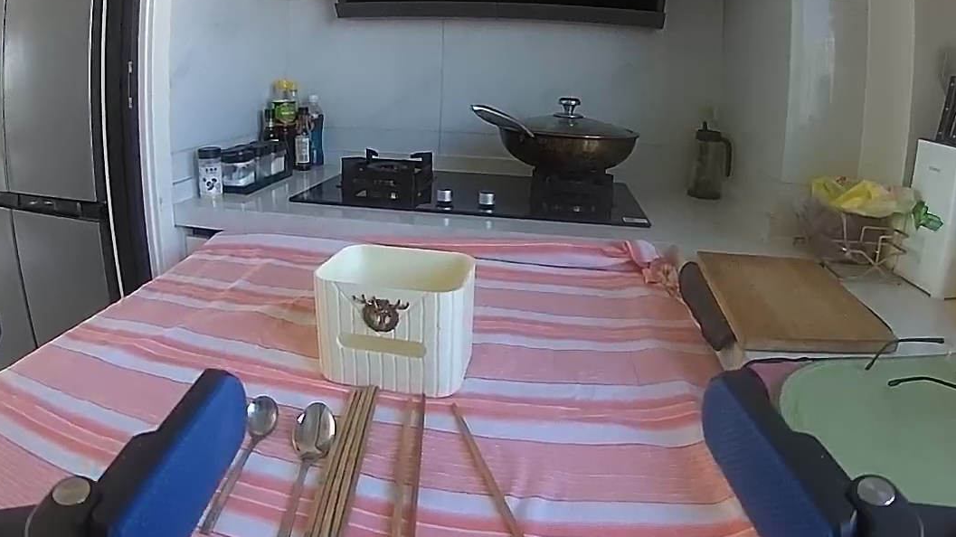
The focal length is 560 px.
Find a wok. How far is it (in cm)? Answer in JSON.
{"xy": [563, 143], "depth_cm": 111.4}
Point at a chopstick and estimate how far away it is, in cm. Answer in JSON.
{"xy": [468, 437], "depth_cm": 49.5}
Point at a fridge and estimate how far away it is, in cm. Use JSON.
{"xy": [26, 0], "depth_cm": 98.2}
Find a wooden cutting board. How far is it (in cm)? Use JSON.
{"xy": [780, 302], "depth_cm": 63.1}
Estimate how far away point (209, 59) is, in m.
1.17
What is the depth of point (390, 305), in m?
0.55
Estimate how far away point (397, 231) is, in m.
1.00
